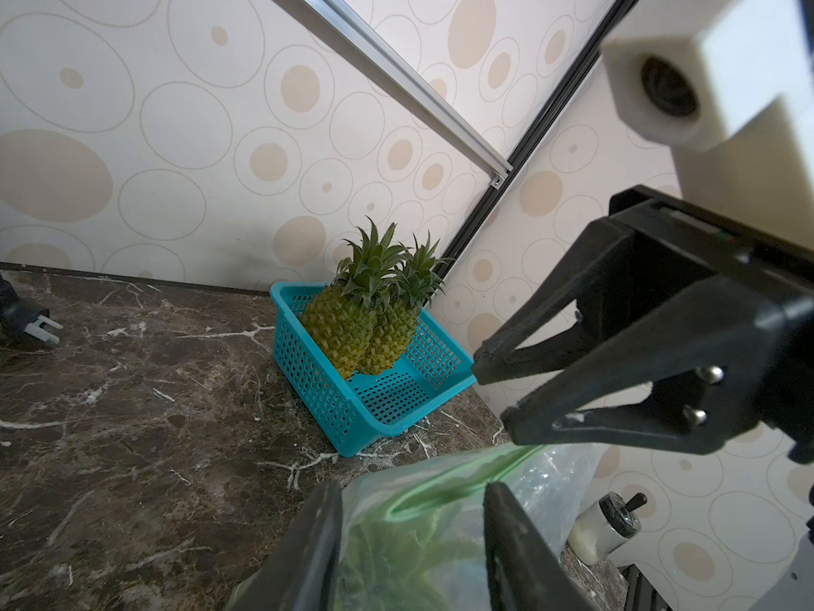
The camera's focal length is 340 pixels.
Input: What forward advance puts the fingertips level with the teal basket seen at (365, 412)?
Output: about 236 mm
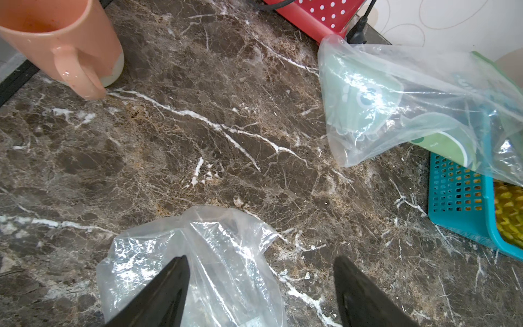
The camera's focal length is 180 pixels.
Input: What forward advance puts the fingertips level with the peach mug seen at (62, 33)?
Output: about 130 mm
